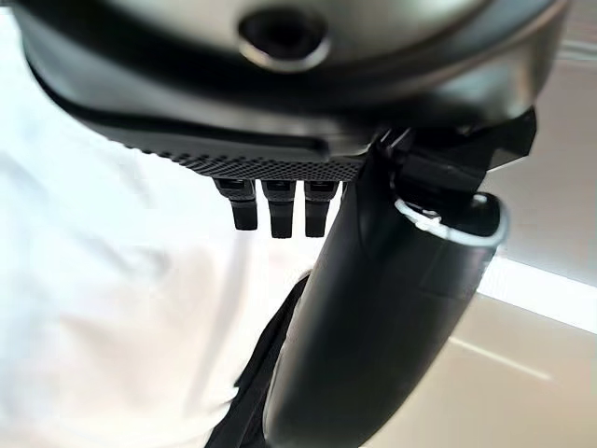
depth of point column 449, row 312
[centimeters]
6.4 cm

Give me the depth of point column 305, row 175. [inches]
3.3 in

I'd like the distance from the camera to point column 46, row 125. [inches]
5.6 in

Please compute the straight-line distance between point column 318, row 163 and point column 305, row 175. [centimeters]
1.5 cm

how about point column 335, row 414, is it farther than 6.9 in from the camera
no

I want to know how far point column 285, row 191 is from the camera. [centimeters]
13.0 cm

